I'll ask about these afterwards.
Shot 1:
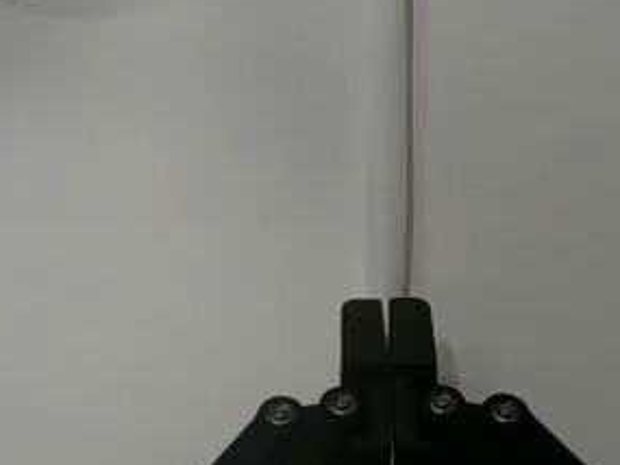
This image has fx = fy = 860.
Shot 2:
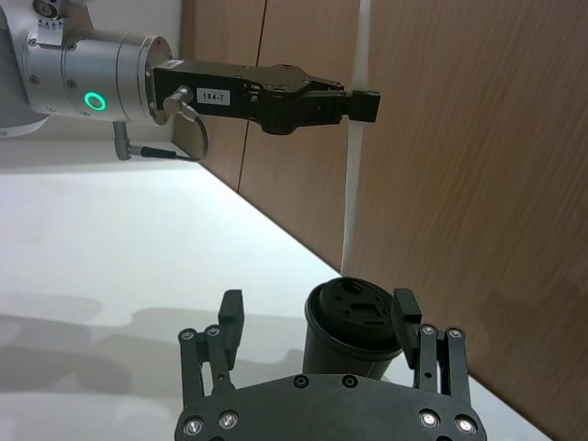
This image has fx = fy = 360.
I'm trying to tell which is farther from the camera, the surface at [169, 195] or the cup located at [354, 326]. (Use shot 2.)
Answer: That would be the surface at [169, 195].
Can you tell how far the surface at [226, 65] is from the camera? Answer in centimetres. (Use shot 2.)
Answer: Roughly 23.9 cm from the viewpoint.
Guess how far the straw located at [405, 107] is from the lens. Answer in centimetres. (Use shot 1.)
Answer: 21.9 cm, roughly.
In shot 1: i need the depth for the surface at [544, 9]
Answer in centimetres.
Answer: Approximately 24.0 cm.
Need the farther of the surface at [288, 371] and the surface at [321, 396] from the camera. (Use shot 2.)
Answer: I think the surface at [288, 371].
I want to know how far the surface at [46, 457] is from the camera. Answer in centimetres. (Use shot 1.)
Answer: Looks like 16.9 cm.
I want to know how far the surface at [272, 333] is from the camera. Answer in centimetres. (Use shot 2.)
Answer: Depth: 40.6 cm.
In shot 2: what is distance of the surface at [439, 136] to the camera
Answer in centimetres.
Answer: It's roughly 40.3 cm from the lens.
